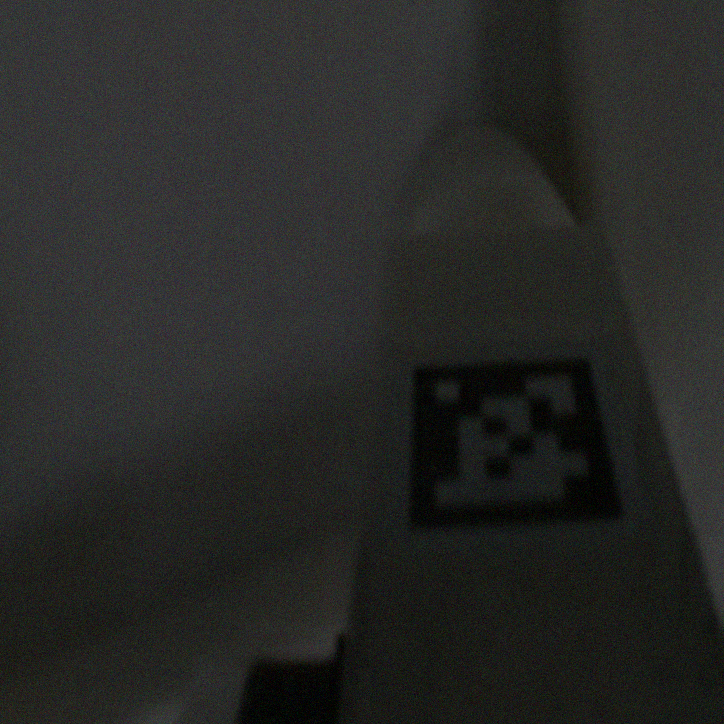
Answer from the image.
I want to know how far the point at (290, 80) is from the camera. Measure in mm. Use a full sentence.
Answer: In camera coordinates, the point at (290, 80) has a depth of 155mm.
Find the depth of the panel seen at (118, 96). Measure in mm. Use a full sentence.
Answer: The camera is separated from the panel seen at (118, 96) by 157mm.
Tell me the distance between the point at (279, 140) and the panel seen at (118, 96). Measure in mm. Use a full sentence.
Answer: Between the point at (279, 140) and the panel seen at (118, 96), the distance is 28mm.
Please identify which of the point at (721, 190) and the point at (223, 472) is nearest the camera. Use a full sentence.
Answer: Comparing the point at (721, 190) with the point at (223, 472), the nearer to the camera is the point at (721, 190).
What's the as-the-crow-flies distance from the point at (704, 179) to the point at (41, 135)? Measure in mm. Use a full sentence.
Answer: The distance of the point at (704, 179) from the point at (41, 135) is about 112mm.
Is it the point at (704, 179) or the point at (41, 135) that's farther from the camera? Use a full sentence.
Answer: Comparing the point at (704, 179) with the point at (41, 135), the object at greater depth is the point at (41, 135).
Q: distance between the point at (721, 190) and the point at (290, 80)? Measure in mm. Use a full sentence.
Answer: distance from the point at (721, 190) to the point at (290, 80) is roughly 74mm
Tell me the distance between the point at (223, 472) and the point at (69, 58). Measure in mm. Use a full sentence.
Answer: distance from the point at (223, 472) to the point at (69, 58) is roughly 49mm
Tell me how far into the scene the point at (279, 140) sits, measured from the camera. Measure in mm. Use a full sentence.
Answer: The distance from the camera to the point at (279, 140) is 157mm.
